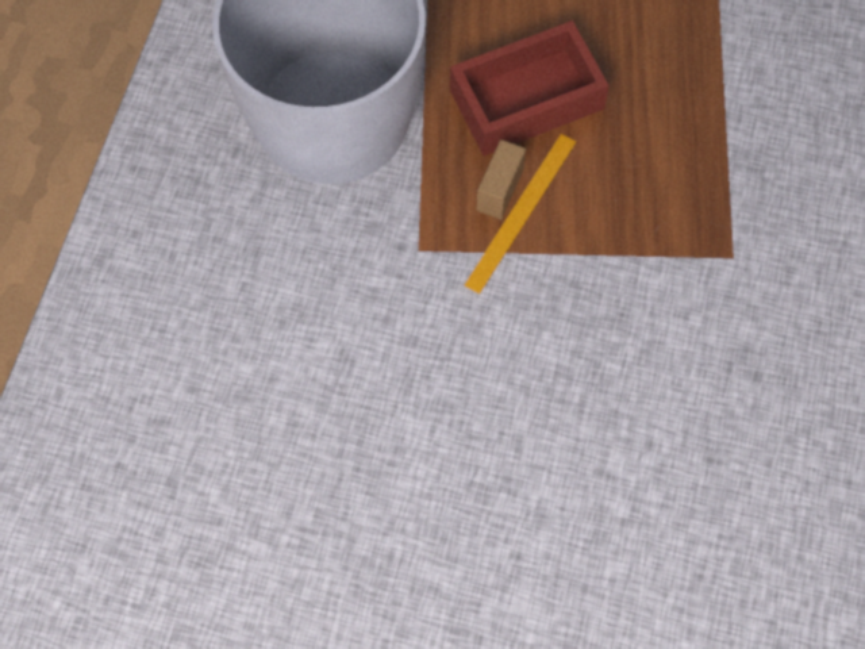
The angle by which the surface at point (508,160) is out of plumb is 90°.
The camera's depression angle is 68°.
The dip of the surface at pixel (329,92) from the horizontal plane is 0°.
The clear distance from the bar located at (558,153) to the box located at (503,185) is 0.004 metres.
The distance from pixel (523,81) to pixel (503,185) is 0.123 metres.
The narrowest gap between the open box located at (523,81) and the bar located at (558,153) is 0.008 metres.
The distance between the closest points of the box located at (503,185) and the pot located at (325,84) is 0.076 metres.
